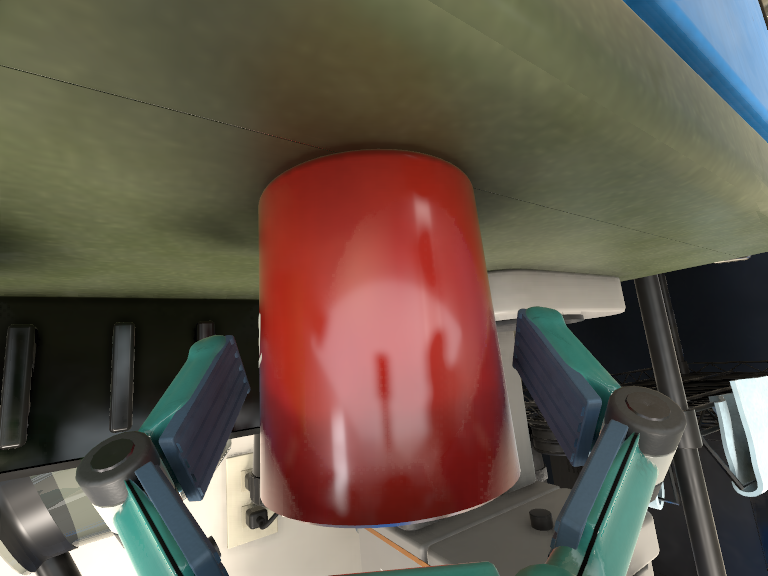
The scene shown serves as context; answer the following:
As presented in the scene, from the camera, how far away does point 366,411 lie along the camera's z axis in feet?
0.296

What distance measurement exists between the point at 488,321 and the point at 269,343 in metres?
0.064

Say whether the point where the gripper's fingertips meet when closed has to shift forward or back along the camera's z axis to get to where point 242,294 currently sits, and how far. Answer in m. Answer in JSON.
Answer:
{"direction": "forward", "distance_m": 0.163}

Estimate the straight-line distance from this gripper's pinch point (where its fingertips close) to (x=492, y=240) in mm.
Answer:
111

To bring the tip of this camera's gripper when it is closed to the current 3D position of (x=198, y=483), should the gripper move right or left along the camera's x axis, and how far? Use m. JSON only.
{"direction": "left", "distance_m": 0.047}

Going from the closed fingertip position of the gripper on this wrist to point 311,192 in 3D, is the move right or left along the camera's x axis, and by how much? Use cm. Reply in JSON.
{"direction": "left", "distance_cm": 1.8}

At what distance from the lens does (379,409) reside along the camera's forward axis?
3.54 inches

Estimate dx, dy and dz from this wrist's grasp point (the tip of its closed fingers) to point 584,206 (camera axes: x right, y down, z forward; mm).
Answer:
(93, -59, 37)

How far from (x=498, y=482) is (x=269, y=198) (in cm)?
10.2

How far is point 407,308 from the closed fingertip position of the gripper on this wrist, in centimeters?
4.3

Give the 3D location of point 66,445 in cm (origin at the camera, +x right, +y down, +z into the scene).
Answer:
(-18.8, 9.3, 22.4)

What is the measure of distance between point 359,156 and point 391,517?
90mm

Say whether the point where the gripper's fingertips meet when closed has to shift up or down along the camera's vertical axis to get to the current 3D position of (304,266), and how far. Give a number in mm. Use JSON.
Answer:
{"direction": "up", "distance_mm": 27}

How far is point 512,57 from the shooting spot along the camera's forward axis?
8.2cm

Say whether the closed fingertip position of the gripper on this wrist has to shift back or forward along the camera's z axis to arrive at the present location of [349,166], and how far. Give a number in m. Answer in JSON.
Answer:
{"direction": "back", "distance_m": 0.032}

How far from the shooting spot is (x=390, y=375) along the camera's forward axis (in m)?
0.092

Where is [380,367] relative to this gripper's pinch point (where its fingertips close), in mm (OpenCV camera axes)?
(1, -2, -43)

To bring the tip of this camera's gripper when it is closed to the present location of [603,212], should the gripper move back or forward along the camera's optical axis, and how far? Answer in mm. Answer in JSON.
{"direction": "forward", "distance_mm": 48}

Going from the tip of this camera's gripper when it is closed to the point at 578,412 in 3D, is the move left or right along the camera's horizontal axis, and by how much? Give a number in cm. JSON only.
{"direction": "right", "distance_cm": 5.0}

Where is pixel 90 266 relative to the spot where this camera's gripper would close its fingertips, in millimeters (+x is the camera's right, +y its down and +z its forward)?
(-148, -33, 58)
